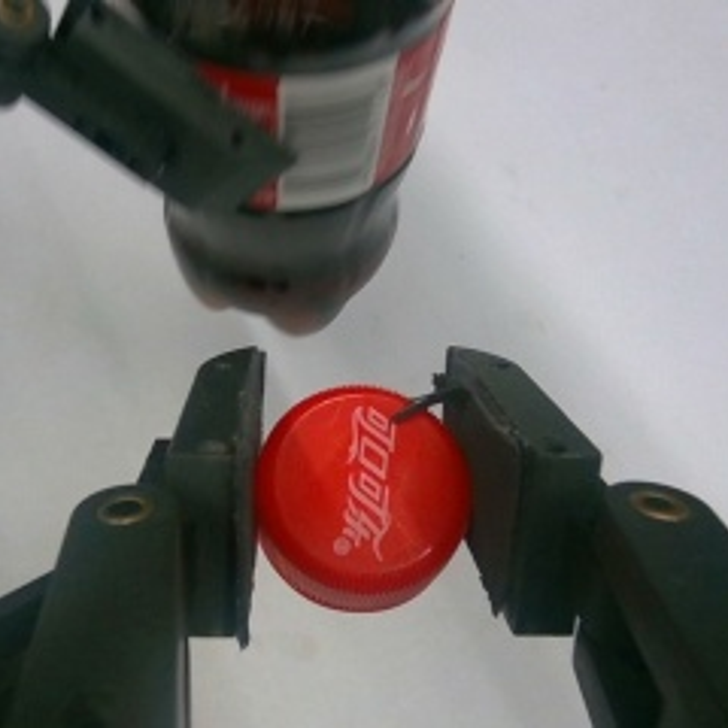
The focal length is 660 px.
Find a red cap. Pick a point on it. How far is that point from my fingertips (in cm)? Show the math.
Where the fingertips would meet: pixel (348, 401), depth ≈ 11.2 cm
Red cap: pixel (362, 495), depth ≈ 7.5 cm
Forward = object depth - fingertip depth = 7.5 - 11.2 = -3.7 cm
Right of the fingertips ≈ -0.1 cm
Down from the fingertips ≈ 0.9 cm
Straight-line distance = sqrt(forward^2 + right^2 + down^2) = sqrt((-3.7)^2 + (-0.1)^2 + 0.9^2) = 3.8 cm
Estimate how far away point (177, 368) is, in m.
0.271
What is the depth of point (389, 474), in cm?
7.6
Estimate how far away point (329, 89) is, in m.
0.102
